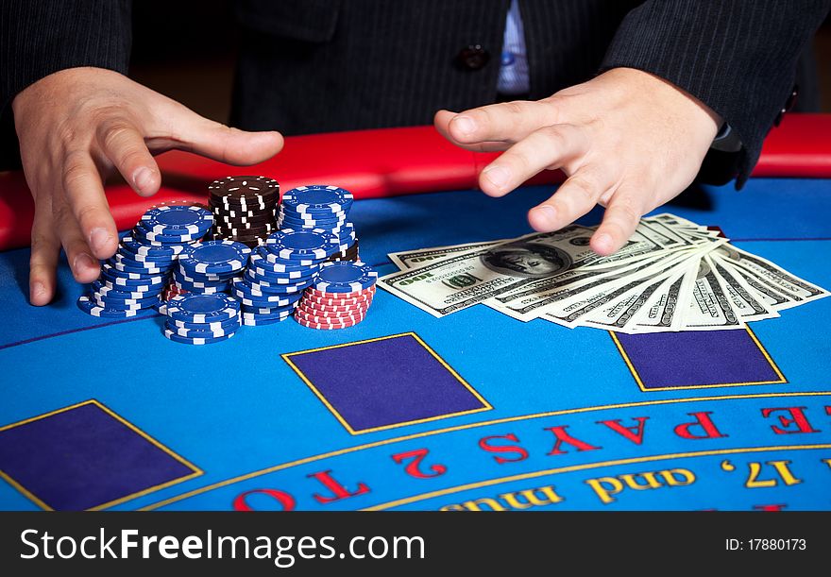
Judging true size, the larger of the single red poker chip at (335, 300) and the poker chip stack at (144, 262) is the poker chip stack.
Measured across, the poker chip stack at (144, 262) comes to 3.6 centimetres.
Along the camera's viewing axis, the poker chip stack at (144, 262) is 84.5 centimetres out.
